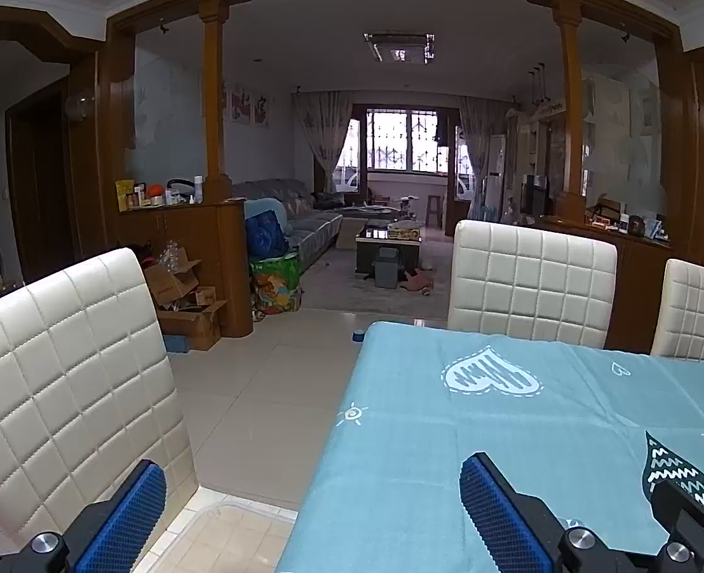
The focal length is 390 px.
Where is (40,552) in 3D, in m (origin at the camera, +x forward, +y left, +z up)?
(0.047, 0.064, -0.052)

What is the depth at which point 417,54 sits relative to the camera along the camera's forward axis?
3.697 meters

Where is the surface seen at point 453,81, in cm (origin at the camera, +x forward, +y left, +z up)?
(473.6, -142.7, 286.2)

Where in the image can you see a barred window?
[405, 142]

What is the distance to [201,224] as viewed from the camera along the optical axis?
7.291 feet

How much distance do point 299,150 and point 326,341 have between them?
4226mm

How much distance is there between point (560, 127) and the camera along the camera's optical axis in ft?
11.665

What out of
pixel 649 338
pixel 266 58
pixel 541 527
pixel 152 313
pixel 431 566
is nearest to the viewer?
pixel 541 527

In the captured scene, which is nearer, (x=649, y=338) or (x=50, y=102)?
(x=649, y=338)

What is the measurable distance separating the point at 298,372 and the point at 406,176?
169.75 inches

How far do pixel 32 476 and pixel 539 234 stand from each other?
99.3cm

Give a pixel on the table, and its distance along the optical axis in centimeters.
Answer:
(535,428), 44.9 centimeters

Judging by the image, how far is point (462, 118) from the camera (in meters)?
5.359

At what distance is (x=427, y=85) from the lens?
16.634ft

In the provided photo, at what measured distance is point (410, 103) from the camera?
17.830 feet

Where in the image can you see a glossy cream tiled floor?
(262, 378)

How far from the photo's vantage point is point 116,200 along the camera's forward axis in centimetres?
225.3

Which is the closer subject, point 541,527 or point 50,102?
point 541,527

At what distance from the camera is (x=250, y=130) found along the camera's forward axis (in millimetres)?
4365

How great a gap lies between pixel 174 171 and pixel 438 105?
14.045ft
